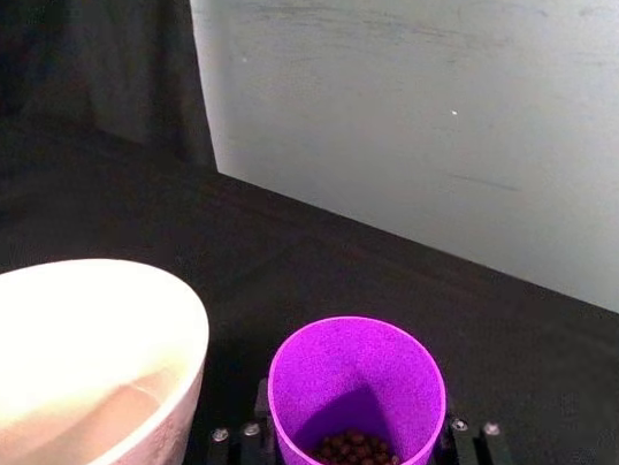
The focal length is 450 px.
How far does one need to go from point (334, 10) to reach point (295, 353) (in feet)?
2.139

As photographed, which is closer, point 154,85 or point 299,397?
point 299,397

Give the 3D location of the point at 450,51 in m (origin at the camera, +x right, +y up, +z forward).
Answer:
(0.191, 0.245, 0.603)

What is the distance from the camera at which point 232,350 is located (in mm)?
293

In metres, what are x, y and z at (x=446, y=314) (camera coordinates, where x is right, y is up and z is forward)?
(0.098, -0.058, 0.319)

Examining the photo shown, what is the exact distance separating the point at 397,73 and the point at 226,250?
41.9 cm

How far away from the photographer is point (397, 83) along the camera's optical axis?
667 mm

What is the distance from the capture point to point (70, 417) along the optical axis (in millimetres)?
231

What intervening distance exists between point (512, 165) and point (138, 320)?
0.543 metres

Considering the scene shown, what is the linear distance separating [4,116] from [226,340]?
2.188 ft

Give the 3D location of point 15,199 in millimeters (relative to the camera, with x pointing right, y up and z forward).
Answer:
(-306, 34, 475)

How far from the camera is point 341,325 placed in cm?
16.0

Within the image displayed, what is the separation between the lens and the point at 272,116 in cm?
84.5

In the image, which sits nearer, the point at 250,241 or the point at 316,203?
the point at 250,241

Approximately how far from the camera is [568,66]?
0.526 meters

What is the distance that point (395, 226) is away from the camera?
77.2cm

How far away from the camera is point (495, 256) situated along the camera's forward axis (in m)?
0.681

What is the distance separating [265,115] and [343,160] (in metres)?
0.187

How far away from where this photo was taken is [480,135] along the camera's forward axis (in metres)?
0.622

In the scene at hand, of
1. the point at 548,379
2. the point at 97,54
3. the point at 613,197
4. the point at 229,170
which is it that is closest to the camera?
the point at 548,379

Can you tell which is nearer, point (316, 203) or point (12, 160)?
point (12, 160)

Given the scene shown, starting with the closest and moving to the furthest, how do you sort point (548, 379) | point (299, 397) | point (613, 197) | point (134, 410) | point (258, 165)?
point (299, 397) < point (134, 410) < point (548, 379) < point (613, 197) < point (258, 165)

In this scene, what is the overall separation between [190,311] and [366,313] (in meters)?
0.148
